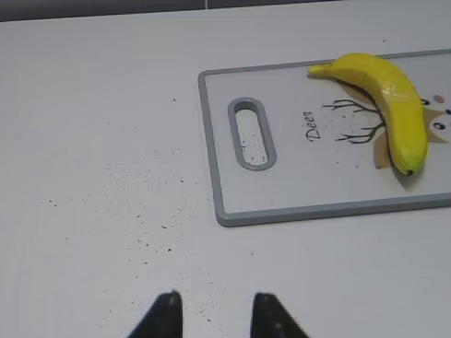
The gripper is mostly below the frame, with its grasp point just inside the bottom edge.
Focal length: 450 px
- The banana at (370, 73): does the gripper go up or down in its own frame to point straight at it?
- up
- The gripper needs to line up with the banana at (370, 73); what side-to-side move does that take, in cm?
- right by 16.6 cm
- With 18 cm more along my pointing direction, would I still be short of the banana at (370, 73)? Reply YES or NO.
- YES
